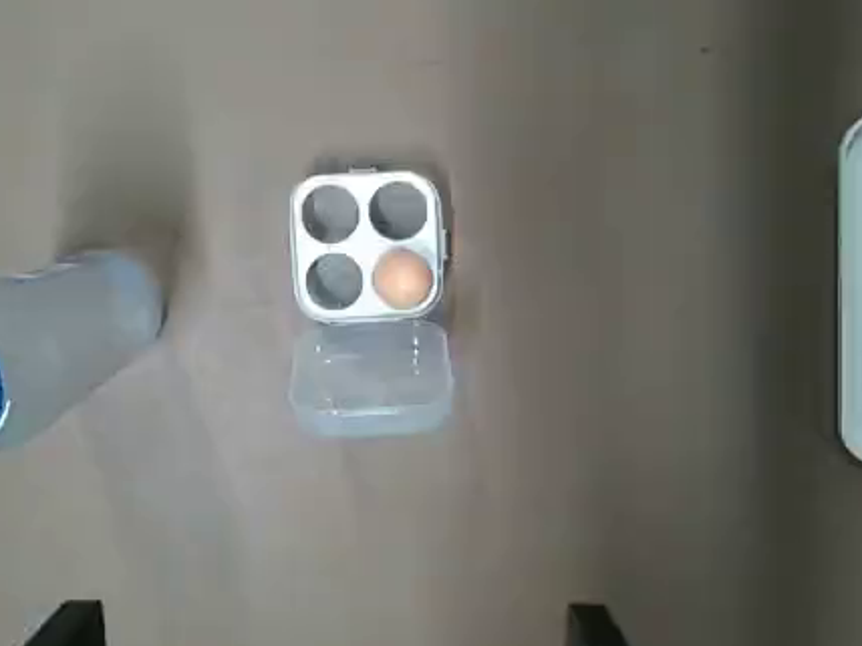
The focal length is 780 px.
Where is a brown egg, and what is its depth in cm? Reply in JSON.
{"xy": [403, 274], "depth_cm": 52.4}
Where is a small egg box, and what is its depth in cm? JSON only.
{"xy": [349, 218], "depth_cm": 54.7}
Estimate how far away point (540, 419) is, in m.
0.598
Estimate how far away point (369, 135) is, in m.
0.553
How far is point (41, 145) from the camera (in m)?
0.554
